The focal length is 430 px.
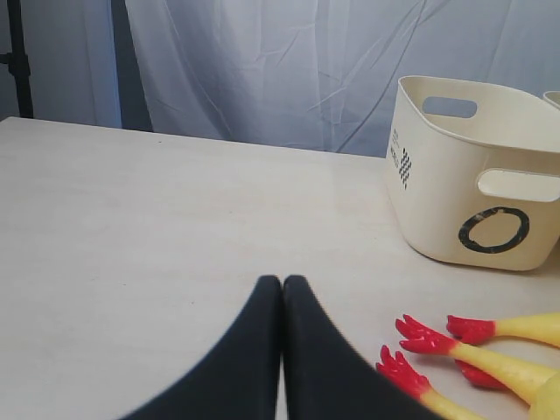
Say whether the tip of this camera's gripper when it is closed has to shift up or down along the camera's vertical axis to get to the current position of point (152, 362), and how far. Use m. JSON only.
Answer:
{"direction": "down", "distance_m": 0.096}

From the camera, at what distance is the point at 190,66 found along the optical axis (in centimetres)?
88.1

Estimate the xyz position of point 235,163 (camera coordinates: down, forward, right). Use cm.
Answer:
(-3.9, 62.8, -6.3)

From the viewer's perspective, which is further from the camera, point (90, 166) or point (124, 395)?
point (90, 166)

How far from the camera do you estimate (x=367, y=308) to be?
1.297ft

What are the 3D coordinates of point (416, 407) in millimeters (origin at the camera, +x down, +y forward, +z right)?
(31, 62, 20)

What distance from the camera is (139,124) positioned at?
1.015 m

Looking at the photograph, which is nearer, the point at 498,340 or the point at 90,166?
the point at 498,340

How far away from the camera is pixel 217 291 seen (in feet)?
1.289

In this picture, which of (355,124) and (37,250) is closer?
(37,250)

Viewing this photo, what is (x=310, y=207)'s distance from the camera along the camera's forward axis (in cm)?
54.0

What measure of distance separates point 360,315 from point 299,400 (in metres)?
0.338

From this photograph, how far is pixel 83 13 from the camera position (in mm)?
933

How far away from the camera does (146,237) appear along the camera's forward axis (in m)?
0.453

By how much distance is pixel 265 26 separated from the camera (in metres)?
0.766

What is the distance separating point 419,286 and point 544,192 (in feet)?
0.481

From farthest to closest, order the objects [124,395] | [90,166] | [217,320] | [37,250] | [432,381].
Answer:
[90,166]
[37,250]
[217,320]
[432,381]
[124,395]

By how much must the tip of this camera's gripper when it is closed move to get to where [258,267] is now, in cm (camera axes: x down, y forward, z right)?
(4.5, 31.0, -2.2)

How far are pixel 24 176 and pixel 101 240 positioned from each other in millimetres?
174

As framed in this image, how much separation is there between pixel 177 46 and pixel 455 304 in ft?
2.323

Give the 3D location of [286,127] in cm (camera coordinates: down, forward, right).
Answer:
(-12.4, 84.9, 1.4)

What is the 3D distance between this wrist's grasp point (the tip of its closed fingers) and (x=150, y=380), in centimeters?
23.6

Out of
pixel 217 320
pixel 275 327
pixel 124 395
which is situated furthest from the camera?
pixel 217 320

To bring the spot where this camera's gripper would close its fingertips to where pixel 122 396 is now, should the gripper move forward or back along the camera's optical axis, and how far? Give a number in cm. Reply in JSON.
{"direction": "forward", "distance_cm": 17.8}

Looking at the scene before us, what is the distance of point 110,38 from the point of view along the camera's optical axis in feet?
3.070

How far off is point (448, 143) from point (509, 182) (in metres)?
0.137

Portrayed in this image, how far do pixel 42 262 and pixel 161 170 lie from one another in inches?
8.33
